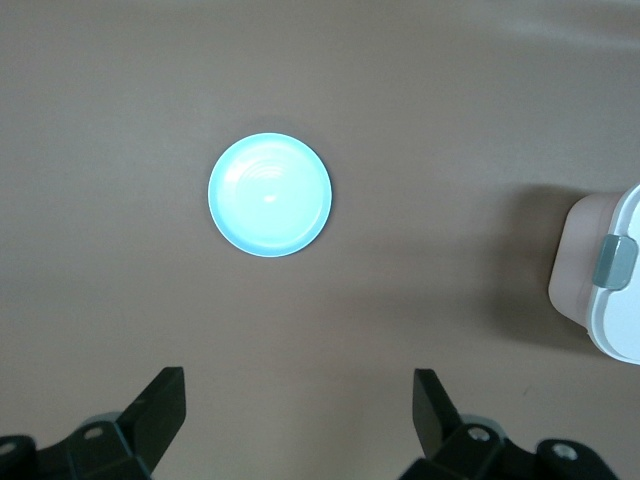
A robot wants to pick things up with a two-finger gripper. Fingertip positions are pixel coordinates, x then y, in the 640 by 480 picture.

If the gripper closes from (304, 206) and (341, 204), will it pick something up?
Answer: Yes

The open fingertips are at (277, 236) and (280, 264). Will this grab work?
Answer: Yes

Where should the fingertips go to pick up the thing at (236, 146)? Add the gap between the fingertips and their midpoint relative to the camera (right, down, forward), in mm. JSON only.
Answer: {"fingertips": [[305, 186], [338, 174]], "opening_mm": 54, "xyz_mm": [-2, -97, 593]}

